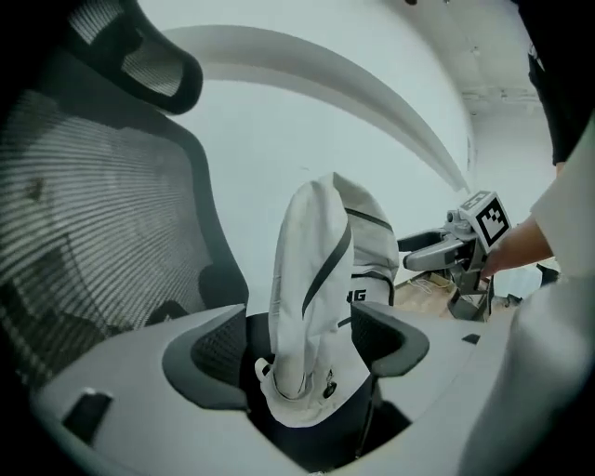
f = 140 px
Prompt: what's the real distance the surface at (340, 147) to the surface at (384, 154)
Give it in centimeters.
Response: 33.1cm.

Prompt: Report the depth difference of the surface at (340, 147) with respect to the surface at (277, 130). Give it in centimeters.
Response: 10.7cm.

Prompt: Range to the surface at (308, 165)? Give it in centimeters.
Response: 56.3cm.

